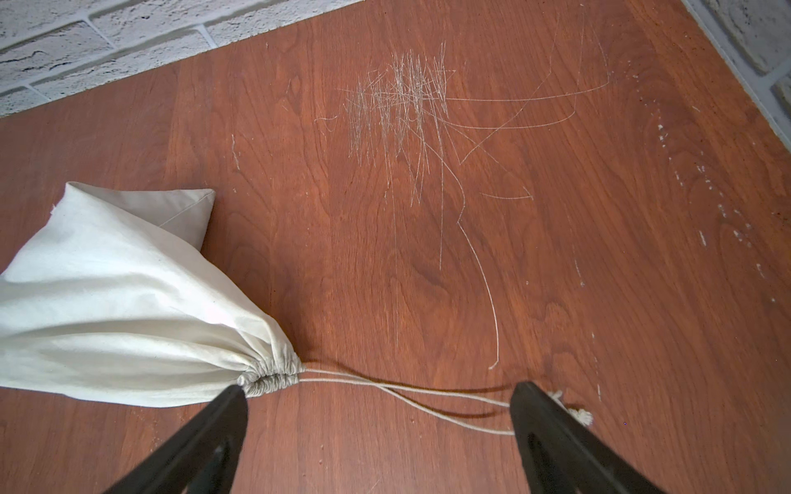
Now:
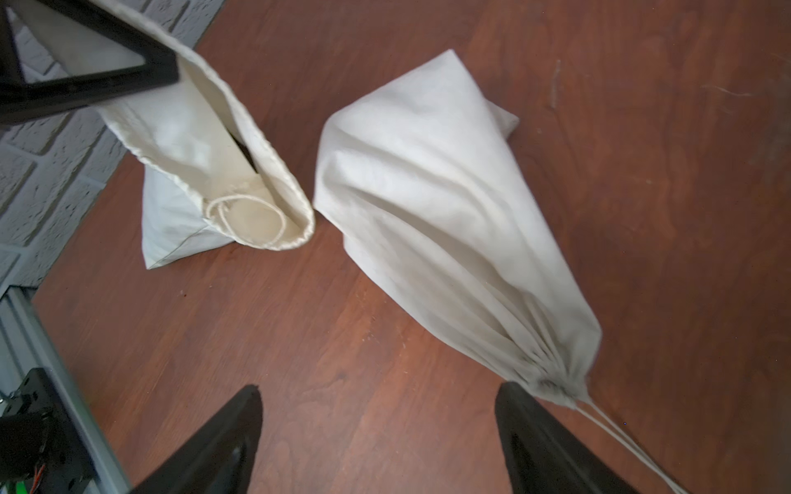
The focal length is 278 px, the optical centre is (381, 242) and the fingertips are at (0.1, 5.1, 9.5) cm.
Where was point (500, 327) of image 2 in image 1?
[206, 364]
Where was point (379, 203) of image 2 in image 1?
[57, 331]
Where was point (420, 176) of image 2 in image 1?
[88, 288]
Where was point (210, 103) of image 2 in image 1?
out of view
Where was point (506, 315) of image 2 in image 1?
[209, 352]
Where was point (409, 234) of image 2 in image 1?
[89, 343]
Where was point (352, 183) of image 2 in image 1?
[19, 329]
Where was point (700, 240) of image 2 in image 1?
[342, 215]
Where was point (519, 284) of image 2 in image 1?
[217, 321]
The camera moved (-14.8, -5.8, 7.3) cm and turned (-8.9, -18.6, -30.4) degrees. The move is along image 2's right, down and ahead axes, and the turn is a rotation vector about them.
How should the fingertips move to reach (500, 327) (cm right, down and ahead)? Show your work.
In image 1: (206, 364)
Lens distortion: small
Without the rotation = (206, 364) rotated by (8.9, 18.6, 30.4) degrees = (294, 239)
Shift in x = 294 − 500 = -206 px
Pixels from centre = 294 − 381 = -87 px
Depth = (focal length × move right − pixels from centre × move ahead) / shift = (278 × (-14.8) − (-87) × 7.3) / (-206) = (-4114.4 − (-635.1)) / (-206) = -3479.3 / (-206) = 16.9 cm
Right of the camera ≈ 7.2 cm
Down from the camera ≈ 4.8 cm
From the fingertips = (right, down, depth) − fingertips = (7.2, 4.8, 16.9) − (0.1, 5.1, 9.5) = (7.1, -0.3, 7.4) cm
If I closed now, would that point be between the fingertips? no
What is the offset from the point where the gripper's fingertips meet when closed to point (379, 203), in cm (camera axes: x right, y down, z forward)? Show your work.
In image 1: (57, 331)
Lens distortion: small
Without the rotation = (57, 331) rotated by (8.9, 18.6, 30.4) degrees = (221, 159)
Shift in x = 221 − 379 = -158 px
Pixels from centre = 221 − 381 = -160 px
Depth = (focal length × move right − pixels from centre × move ahead) / shift = (278 × (-14.8) − (-160) × 7.3) / (-158) = (-4114.4 − (-1168)) / (-158) = -2946.4 / (-158) = 18.6 cm
Right of the camera ≈ -0.2 cm
Down from the camera ≈ -2.4 cm
From the fingertips = (right, down, depth) − fingertips = (-0.2, -2.4, 18.6) − (0.1, 5.1, 9.5) = (-0.3, -7.5, 9.1) cm
If I closed now, would that point be between the fingertips? no
